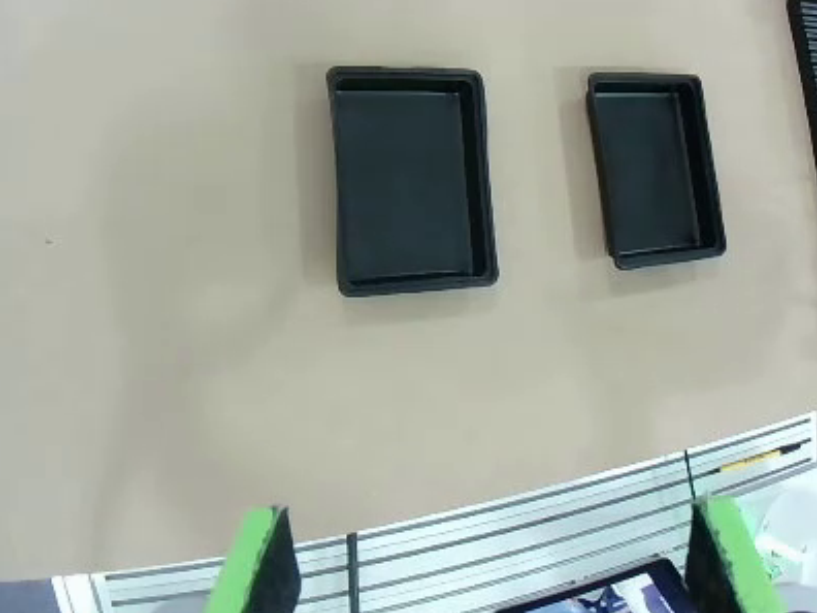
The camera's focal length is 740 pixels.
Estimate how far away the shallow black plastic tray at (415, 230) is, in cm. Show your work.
Real span ≈ 13.0 cm
Edges: (337, 182), (487, 175)
Apparent span = sqrt((487 - 337)^2 + (182 - 175)^2) = 150 px
Depth = focal length * real span / apparent span = 740 * 13.0 / 150 = 64.1 cm
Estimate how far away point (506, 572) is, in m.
0.823
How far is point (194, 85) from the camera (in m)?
0.570
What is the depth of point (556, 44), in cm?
70.0
